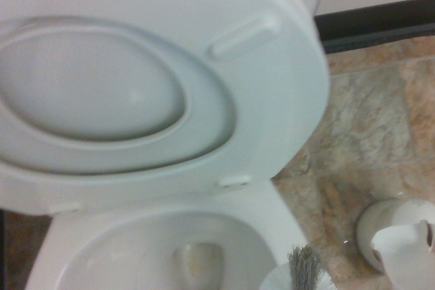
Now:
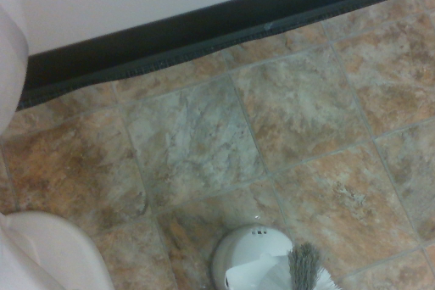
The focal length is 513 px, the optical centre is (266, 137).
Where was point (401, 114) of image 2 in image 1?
out of view
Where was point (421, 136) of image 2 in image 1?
out of view
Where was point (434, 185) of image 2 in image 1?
out of view
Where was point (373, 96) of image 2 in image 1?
out of view
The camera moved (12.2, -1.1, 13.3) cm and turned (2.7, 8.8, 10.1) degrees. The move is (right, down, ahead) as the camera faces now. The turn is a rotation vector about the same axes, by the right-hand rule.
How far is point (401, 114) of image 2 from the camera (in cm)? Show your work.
Match in image 1: out of view, so can't triangulate
Depth ≈ 82.4 cm
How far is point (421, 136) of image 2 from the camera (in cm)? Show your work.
Match in image 1: out of view, so can't triangulate
Depth ≈ 81.6 cm
